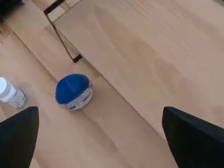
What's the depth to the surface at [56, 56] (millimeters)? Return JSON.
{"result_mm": 508}
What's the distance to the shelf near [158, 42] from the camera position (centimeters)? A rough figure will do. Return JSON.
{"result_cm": 33}
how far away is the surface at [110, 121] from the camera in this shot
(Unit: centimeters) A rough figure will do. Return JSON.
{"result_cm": 44}
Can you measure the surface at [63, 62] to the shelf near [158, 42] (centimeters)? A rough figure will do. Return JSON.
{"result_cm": 25}
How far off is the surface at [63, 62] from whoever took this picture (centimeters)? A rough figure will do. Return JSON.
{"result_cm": 50}
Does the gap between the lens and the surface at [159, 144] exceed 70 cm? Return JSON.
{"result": false}
